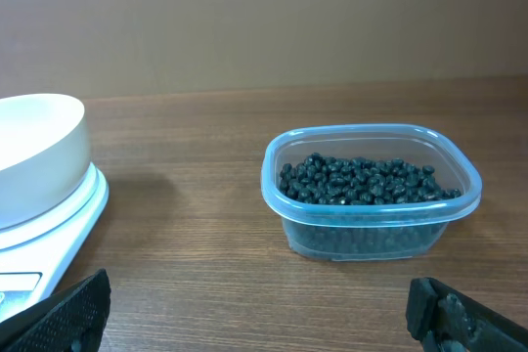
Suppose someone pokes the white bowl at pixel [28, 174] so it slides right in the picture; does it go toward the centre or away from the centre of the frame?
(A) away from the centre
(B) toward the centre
(B) toward the centre
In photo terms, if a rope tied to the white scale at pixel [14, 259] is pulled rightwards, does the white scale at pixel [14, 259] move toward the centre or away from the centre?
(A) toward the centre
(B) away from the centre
(A) toward the centre
